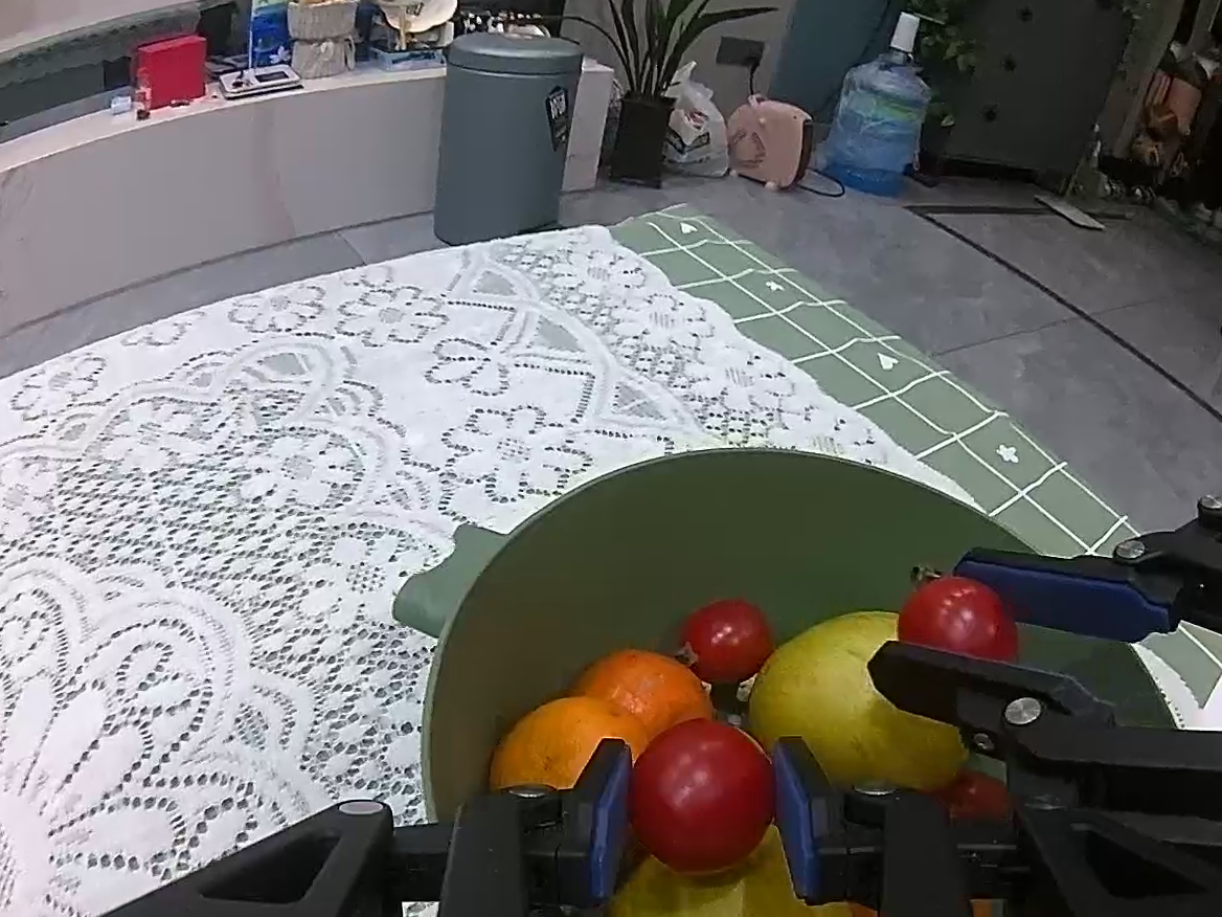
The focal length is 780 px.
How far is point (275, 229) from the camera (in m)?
1.217
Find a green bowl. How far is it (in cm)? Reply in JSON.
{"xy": [602, 541], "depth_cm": 21.5}
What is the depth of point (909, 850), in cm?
8.6
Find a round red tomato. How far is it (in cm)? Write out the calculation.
Pixel: (702, 795)
Opposite edges: (698, 719), (705, 873)
Size in pixels = sqrt((705 - 698)**2 + (873 - 719)**2) = 154 px
Physical size ~ 3.0 cm
Depth = focal length * physical size / size in pixels = 780 * 3.0 / 154 = 15.2 cm
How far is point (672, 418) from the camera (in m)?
0.376
